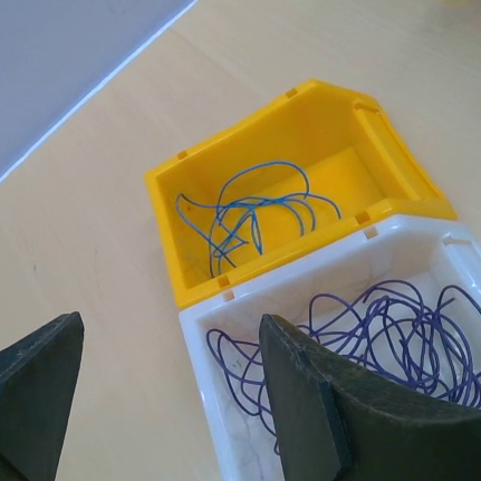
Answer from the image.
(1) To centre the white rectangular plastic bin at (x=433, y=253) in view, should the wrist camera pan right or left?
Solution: right
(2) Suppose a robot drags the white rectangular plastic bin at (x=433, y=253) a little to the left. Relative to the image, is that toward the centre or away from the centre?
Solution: toward the centre
